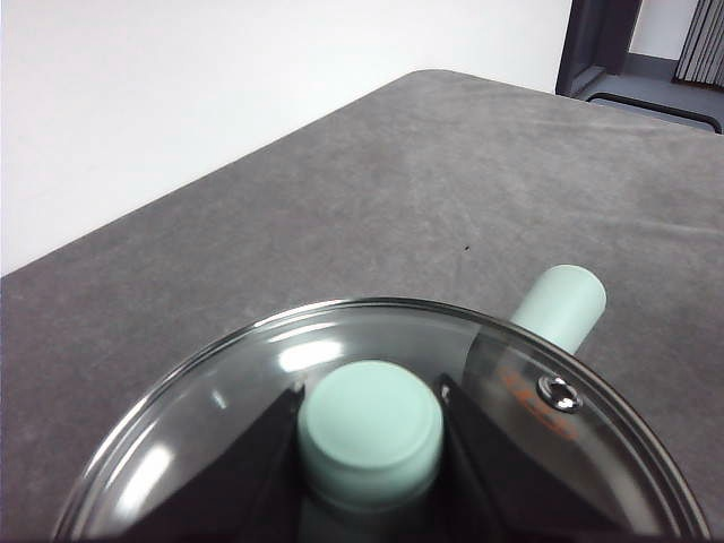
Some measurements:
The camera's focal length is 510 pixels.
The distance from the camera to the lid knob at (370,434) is 4.0 inches.
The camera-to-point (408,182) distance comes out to 20.9 inches.
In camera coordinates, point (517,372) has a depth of 6.9 inches.
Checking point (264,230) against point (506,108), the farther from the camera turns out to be point (506,108).
